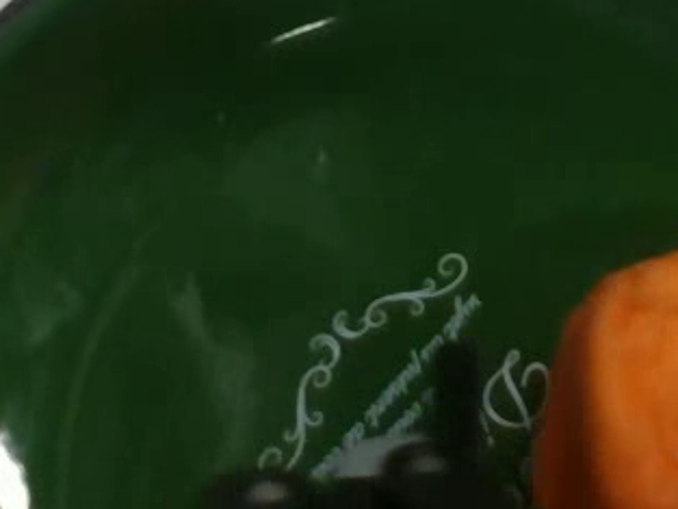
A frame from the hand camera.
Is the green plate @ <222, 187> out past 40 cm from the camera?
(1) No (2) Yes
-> (1) No
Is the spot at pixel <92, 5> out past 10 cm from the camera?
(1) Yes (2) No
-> (1) Yes
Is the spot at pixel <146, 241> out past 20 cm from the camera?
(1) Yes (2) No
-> (1) Yes
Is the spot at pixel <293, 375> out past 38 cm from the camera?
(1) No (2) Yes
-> (1) No
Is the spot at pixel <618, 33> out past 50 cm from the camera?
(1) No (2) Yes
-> (1) No
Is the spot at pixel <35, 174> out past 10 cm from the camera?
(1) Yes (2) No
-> (1) Yes
